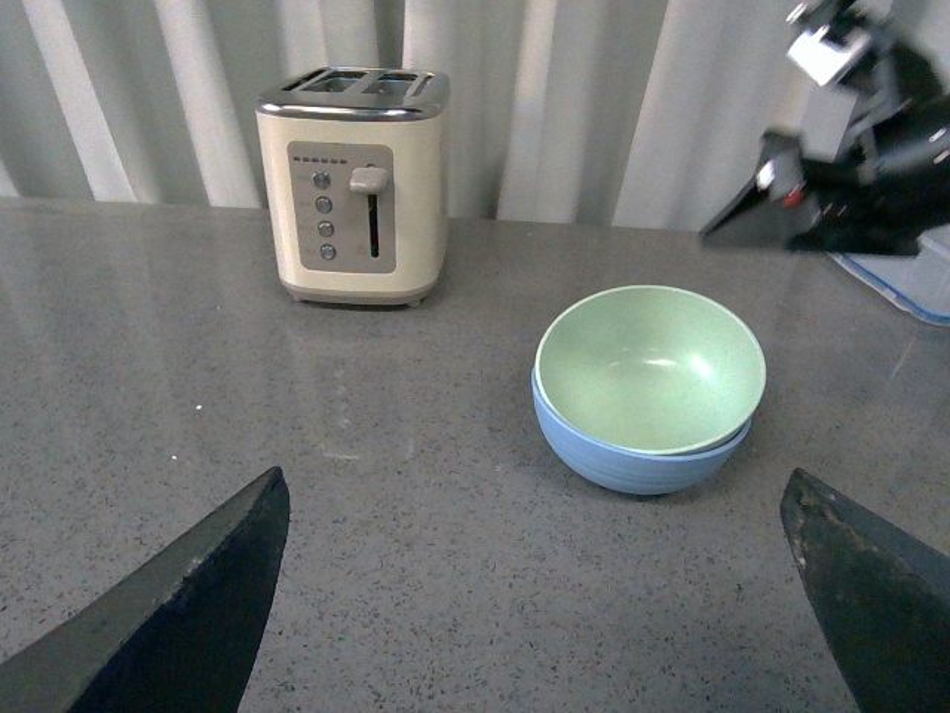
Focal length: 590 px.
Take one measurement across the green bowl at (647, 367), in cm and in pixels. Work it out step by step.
Real span ≈ 13.3 cm
Edges: (536, 369), (765, 369)
Span in the image = 765 - 536 = 229 px
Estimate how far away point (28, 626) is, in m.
0.274
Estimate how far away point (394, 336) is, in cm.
51.7
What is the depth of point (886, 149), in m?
0.310
